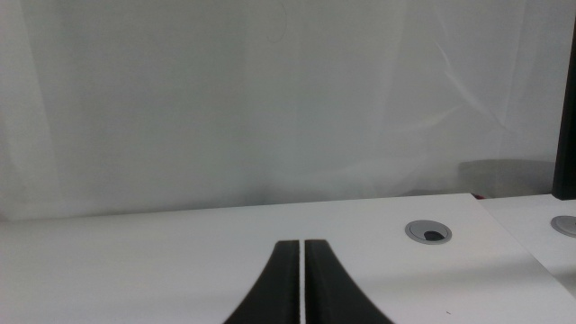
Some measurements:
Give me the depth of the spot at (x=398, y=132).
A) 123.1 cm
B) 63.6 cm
B
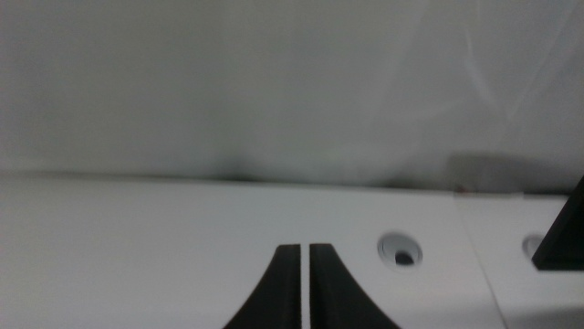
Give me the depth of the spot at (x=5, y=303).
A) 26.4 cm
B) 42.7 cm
B
